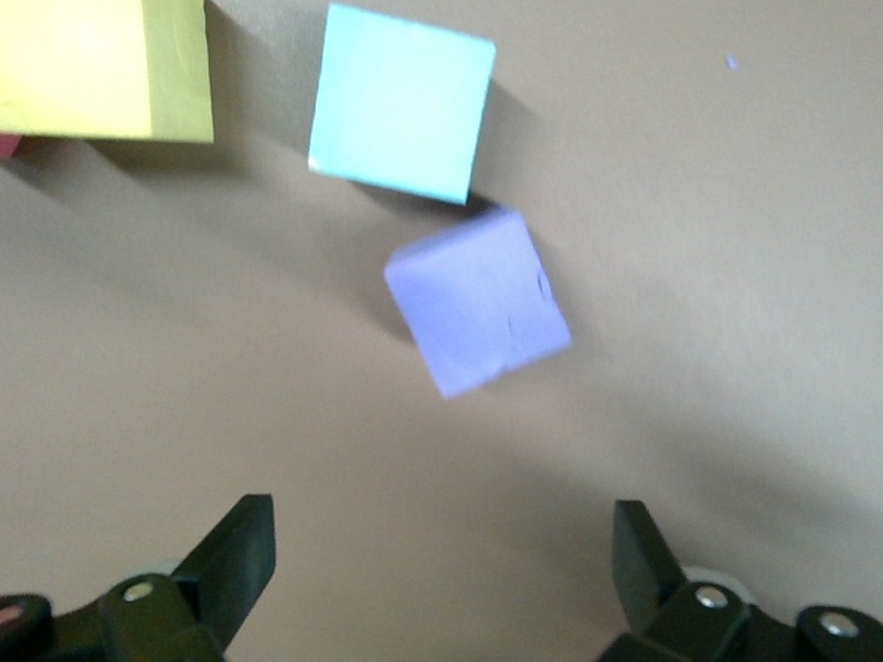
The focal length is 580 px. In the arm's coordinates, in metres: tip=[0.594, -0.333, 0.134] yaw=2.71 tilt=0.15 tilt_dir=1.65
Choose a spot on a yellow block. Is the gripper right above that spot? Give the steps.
Yellow block: pixel (104, 51)
Spot straight below the gripper: (441, 372)
Error right in the image ≈ -0.113 m
Error up in the image ≈ 0.146 m
Image right, in the arm's axes = (cos(yaw), sin(yaw)) = (cos(2.71), sin(2.71)) = (-0.908, 0.418)
Image up, in the arm's axes = (-sin(yaw), cos(yaw)) = (-0.418, -0.908)
Move = error right * image right + error up * image up = -0.113 * (-0.908, 0.418) + 0.146 * (-0.418, -0.908) = (0.042, -0.180) m
Goal = tip + move = (0.594, -0.333) + (0.042, -0.180) = (0.636, -0.513) m
Length of the move = sqrt(0.042^2 + (-0.180)^2) = 0.185 m
Lined up (within 0.02 m)? 0.185 >= 0.02, so no
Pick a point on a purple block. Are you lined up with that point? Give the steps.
Purple block: pixel (471, 290)
Spot straight below the gripper: (441, 372)
Error right in the image ≈ 0.013 m
Error up in the image ≈ 0.055 m
Image right, in the arm's axes = (cos(yaw), sin(yaw)) = (cos(2.71), sin(2.71)) = (-0.908, 0.418)
Image up, in the arm's axes = (-sin(yaw), cos(yaw)) = (-0.418, -0.908)
Move = error right * image right + error up * image up = 0.013 * (-0.908, 0.418) + 0.055 * (-0.418, -0.908) = (-0.035, -0.045) m
Goal = tip + move = (0.594, -0.333) + (-0.035, -0.045) = (0.559, -0.378) m
Length of the move = sqrt((-0.035)^2 + (-0.045)^2) = 0.057 m
Lined up (within 0.02 m)? 0.057 >= 0.02, so no
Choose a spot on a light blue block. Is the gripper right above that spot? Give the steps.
Light blue block: pixel (402, 85)
Spot straight below the gripper: (441, 372)
Error right in the image ≈ -0.009 m
Error up in the image ≈ 0.132 m
Image right, in the arm's axes = (cos(yaw), sin(yaw)) = (cos(2.71), sin(2.71)) = (-0.908, 0.418)
Image up, in the arm's axes = (-sin(yaw), cos(yaw)) = (-0.418, -0.908)
Move = error right * image right + error up * image up = -0.009 * (-0.908, 0.418) + 0.132 * (-0.418, -0.908) = (-0.047, -0.124) m
Goal = tip + move = (0.594, -0.333) + (-0.047, -0.124) = (0.547, -0.457) m
Length of the move = sqrt((-0.047)^2 + (-0.124)^2) = 0.133 m
Lined up (within 0.02 m)? 0.133 >= 0.02, so no
